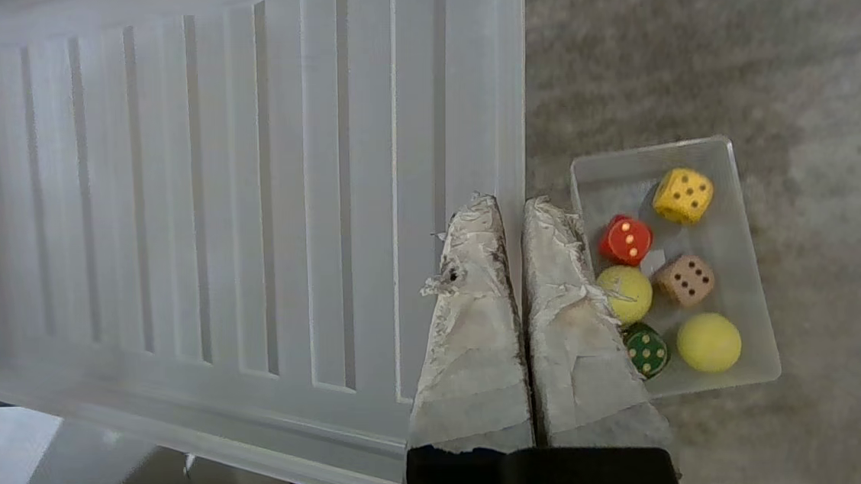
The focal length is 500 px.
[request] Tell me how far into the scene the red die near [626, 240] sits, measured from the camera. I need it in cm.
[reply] 55.8cm.
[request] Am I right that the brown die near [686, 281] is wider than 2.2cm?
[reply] Yes.
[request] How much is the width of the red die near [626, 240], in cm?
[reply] 5.4cm.
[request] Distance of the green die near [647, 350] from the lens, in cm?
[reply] 54.1cm.
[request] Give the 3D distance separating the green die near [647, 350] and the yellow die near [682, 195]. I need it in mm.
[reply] 180mm.
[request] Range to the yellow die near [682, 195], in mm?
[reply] 561mm.
